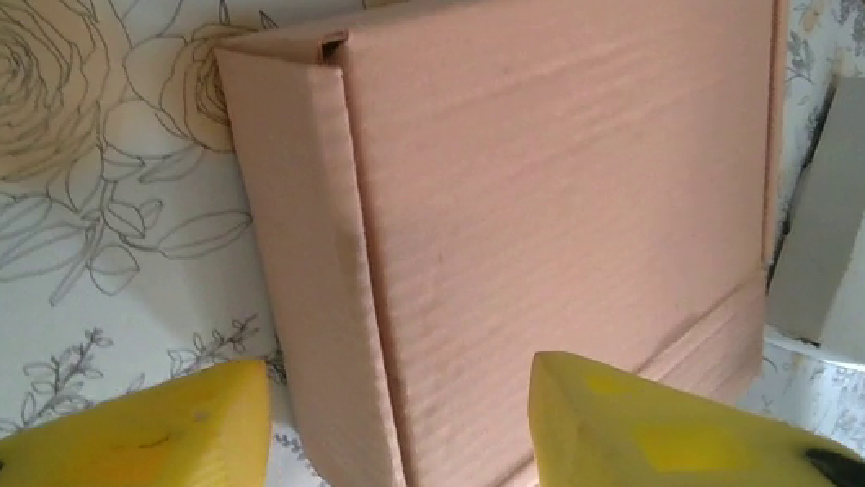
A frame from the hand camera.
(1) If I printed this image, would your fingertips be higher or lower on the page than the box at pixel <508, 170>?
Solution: Lower
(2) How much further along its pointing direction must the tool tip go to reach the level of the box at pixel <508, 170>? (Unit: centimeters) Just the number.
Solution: 3.6
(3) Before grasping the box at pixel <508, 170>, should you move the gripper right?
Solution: Yep
